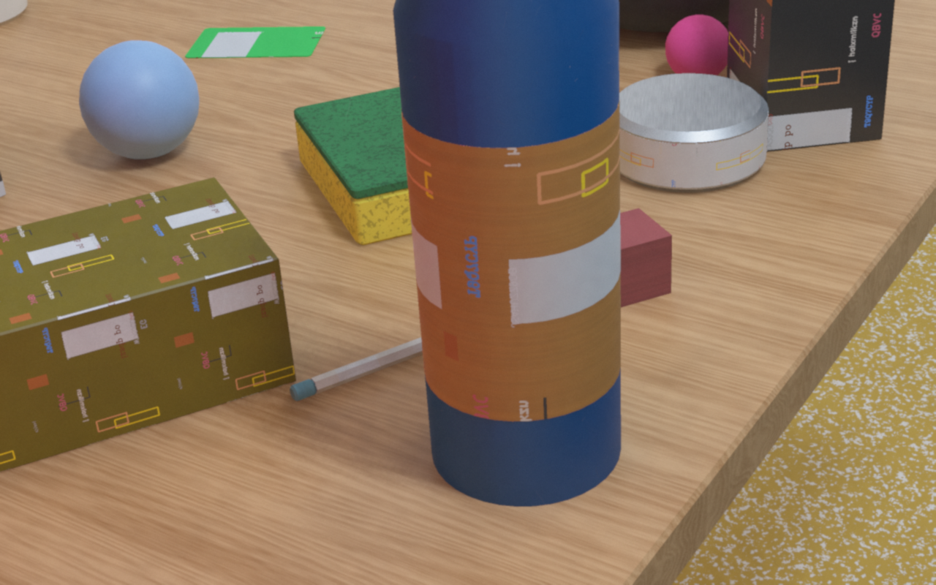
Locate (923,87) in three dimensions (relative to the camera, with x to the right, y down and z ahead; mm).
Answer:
(269, -121, 869)

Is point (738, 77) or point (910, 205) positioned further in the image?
point (738, 77)

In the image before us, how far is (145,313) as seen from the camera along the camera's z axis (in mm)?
592

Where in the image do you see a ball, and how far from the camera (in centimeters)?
(139, 99), 80.3 centimeters

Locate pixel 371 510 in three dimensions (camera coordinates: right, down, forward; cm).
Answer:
(-3.7, 8.3, 56.1)

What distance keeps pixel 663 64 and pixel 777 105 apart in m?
0.143

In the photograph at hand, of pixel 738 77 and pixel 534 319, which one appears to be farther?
pixel 738 77

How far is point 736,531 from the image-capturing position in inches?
58.03

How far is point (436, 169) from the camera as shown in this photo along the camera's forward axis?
0.496 meters

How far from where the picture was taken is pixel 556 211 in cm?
49.6

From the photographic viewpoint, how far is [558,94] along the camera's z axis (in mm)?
475

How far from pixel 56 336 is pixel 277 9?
0.519 m

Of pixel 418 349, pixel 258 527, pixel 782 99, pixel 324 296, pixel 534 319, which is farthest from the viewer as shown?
pixel 782 99

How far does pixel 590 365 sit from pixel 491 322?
44 mm

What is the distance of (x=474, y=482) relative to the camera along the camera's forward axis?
22.03 inches

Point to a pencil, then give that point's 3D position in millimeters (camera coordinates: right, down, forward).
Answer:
(356, 370), at (-48, 34, 635)

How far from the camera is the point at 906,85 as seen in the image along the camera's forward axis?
0.873 meters

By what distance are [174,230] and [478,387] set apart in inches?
6.87

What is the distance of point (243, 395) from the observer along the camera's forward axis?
63.1cm
